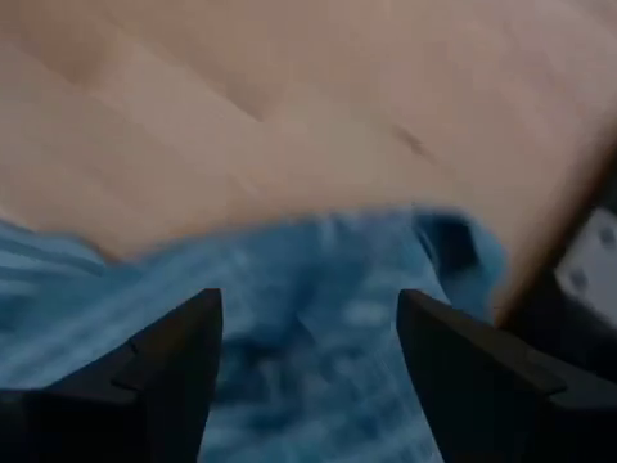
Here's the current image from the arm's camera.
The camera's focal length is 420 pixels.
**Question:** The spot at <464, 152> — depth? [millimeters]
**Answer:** 288 mm.

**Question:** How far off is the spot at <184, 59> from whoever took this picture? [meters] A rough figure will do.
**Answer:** 0.26 m.

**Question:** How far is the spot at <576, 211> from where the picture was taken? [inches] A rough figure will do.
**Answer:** 12 in.

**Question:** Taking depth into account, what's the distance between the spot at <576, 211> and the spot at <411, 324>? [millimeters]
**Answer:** 256 mm.

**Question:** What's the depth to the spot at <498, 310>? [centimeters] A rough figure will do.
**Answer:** 29 cm.

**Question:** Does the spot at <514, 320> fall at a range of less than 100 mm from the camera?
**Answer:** No.

